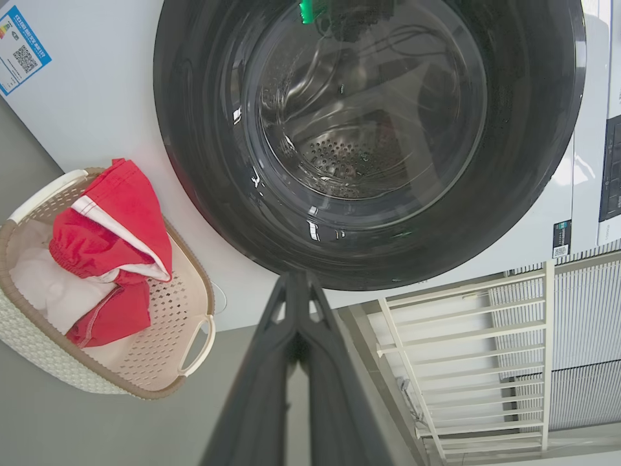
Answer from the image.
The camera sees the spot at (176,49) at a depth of 37.9 centimetres.
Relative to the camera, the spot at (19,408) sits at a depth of 36.9 centimetres.
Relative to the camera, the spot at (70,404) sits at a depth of 43.0 centimetres.
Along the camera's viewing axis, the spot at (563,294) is 155.5 centimetres out.
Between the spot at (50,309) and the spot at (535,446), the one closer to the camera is the spot at (50,309).
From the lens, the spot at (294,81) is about 41.6 centimetres away.
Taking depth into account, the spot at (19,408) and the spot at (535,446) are 284.7 centimetres apart.
